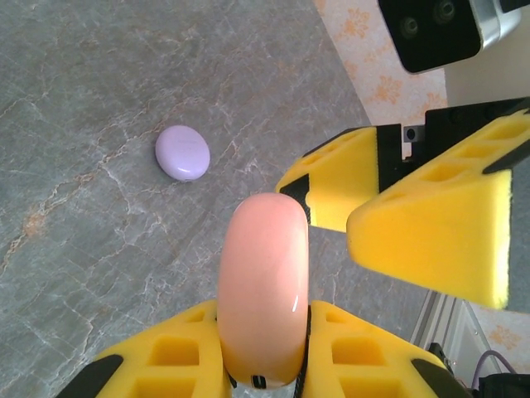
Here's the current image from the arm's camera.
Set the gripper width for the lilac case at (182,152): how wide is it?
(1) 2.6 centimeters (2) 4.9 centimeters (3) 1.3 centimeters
(2) 4.9 centimeters
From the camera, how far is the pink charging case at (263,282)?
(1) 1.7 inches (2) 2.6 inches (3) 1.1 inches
(2) 2.6 inches
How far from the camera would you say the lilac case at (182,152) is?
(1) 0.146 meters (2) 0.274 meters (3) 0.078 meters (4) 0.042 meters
(2) 0.274 meters
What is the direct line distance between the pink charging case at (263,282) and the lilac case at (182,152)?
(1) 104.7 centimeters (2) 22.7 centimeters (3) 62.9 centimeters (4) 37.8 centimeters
(2) 22.7 centimeters
